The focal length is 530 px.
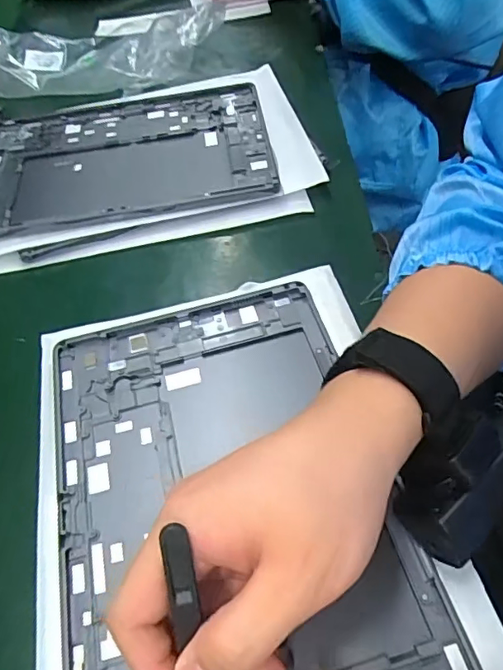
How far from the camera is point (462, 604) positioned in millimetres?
233

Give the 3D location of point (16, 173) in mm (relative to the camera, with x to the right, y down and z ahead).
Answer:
(-204, -141, 461)

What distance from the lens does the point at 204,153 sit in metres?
0.462

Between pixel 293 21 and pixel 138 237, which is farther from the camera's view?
pixel 293 21

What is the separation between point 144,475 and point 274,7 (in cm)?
63.5

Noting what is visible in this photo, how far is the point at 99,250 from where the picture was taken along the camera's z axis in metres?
0.402

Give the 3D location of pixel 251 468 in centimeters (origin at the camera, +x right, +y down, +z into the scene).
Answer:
(0.0, 4.9, 19.3)

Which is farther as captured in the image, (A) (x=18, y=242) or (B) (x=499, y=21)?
(B) (x=499, y=21)

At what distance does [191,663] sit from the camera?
0.578 feet

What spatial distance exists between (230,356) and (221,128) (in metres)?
0.254

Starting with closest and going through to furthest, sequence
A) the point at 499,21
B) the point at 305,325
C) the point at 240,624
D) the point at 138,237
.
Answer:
1. the point at 240,624
2. the point at 305,325
3. the point at 138,237
4. the point at 499,21

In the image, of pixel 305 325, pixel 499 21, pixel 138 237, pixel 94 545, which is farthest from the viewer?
pixel 499 21

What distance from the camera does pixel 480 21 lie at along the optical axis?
0.477 metres

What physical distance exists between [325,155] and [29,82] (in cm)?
33.7

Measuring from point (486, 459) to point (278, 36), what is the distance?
0.562m

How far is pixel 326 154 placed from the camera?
435 millimetres

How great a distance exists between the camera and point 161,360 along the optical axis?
1.076 ft

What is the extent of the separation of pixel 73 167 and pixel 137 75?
0.142 m

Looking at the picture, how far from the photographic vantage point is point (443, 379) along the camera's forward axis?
22.5cm

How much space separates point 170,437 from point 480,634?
17.4 centimetres

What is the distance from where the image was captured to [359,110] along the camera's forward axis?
0.708m

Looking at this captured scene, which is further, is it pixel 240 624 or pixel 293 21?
pixel 293 21

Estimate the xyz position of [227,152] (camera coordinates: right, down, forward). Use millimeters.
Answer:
(-21, -159, 458)
